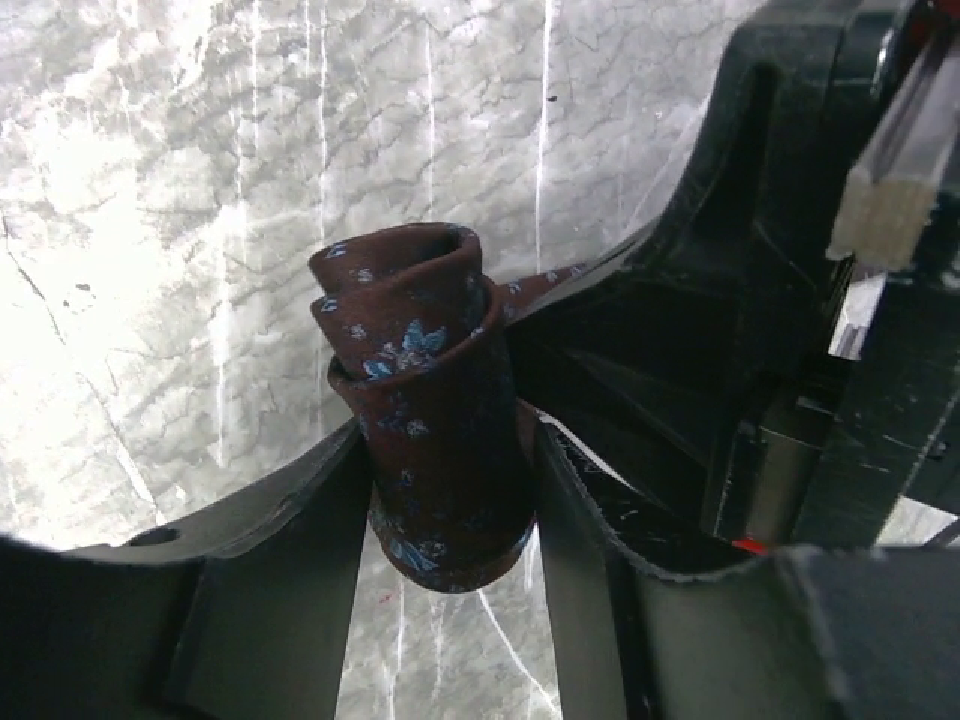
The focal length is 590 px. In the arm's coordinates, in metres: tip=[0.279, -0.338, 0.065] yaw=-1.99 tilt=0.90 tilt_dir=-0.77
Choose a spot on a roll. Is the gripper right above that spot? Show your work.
Roll: at (428, 420)
Where the gripper would land: (454, 433)
Gap right in the picture ≈ -0.014 m
Gap up in the picture ≈ 0.007 m
Picture right, in the arm's axes = (cos(yaw), sin(yaw)) = (cos(-1.99), sin(-1.99)) = (-0.407, -0.913)
Picture up, in the arm's axes = (-sin(yaw), cos(yaw)) = (0.913, -0.407)
Move = gap right × picture right + gap up × picture up = -0.014 × (-0.407, -0.913) + 0.007 × (0.913, -0.407) = (0.012, 0.010) m
Target = tip + move = (0.279, -0.338) + (0.012, 0.010) = (0.291, -0.328) m
Distance to move = √(0.012² + 0.010²) = 0.016 m
Lined up (within 0.02 m)? 0.016 < 0.02, so yes
